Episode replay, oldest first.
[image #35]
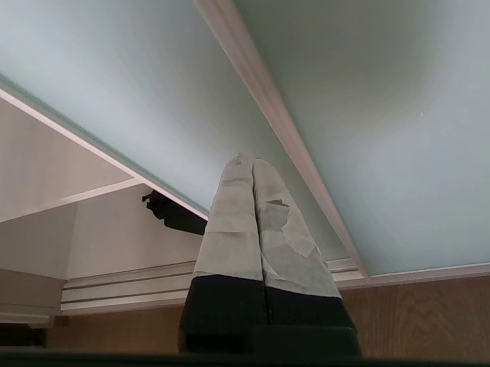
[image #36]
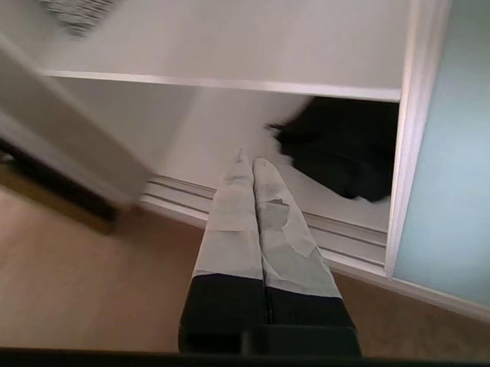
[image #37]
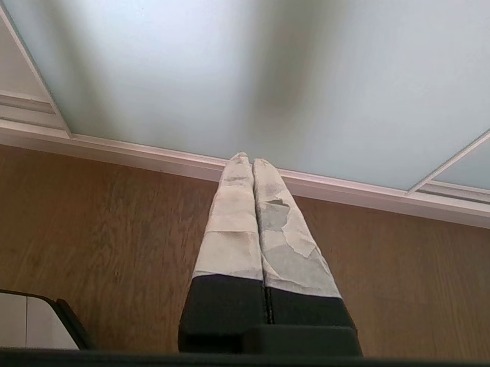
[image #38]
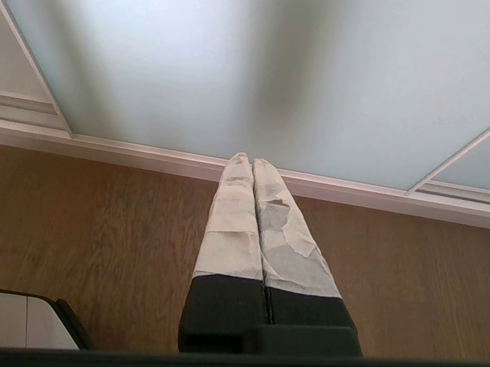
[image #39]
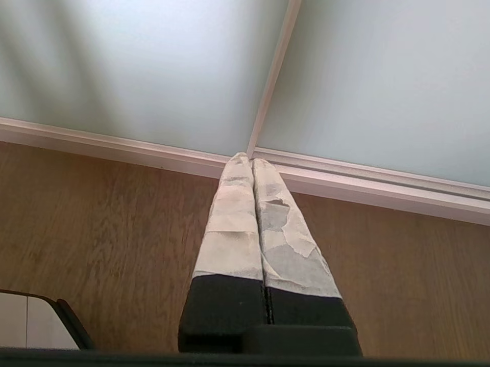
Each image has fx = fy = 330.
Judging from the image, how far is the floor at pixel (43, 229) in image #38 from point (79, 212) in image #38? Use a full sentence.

The distance from the floor at pixel (43, 229) in image #38 to point (79, 212) in image #38 is 8.4 cm.

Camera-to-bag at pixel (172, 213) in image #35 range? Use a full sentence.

The depth of the bag at pixel (172, 213) in image #35 is 90.7 cm.

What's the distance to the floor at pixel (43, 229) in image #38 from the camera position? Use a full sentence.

Relative to the camera, the floor at pixel (43, 229) in image #38 sits at a depth of 72.2 cm.

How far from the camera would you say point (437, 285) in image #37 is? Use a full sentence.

The camera is separated from point (437, 285) in image #37 by 83.9 cm.

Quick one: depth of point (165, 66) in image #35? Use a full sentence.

From the lens, point (165, 66) in image #35 is about 17.4 cm away.

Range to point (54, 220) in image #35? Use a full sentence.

The scene depth at point (54, 220) in image #35 is 101.2 cm.

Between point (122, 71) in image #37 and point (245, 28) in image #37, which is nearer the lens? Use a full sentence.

Weighing point (245, 28) in image #37 against point (122, 71) in image #37 for camera distance, the nearer is point (245, 28) in image #37.

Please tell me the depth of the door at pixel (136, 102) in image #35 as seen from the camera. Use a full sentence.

The scene depth at the door at pixel (136, 102) in image #35 is 20.6 cm.

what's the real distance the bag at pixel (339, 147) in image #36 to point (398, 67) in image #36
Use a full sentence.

The straight-line distance between the bag at pixel (339, 147) in image #36 and point (398, 67) in image #36 is 43.5 cm.

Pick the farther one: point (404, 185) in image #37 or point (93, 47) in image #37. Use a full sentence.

For point (404, 185) in image #37 versus point (93, 47) in image #37, the deeper object is point (404, 185) in image #37.

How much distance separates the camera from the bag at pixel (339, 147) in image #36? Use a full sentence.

The depth of the bag at pixel (339, 147) in image #36 is 78.6 cm.

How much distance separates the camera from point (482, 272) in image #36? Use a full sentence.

Point (482, 272) in image #36 appears at a camera distance of 48.0 cm.

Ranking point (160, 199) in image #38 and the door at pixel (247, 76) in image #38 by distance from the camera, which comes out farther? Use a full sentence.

Ranking point (160, 199) in image #38 and the door at pixel (247, 76) in image #38 by depth, the farther comes out as point (160, 199) in image #38.

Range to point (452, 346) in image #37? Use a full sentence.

Relative to the camera, point (452, 346) in image #37 sits at a depth of 78.3 cm.

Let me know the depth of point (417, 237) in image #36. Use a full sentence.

Measured from the camera, point (417, 237) in image #36 is 44.8 cm away.

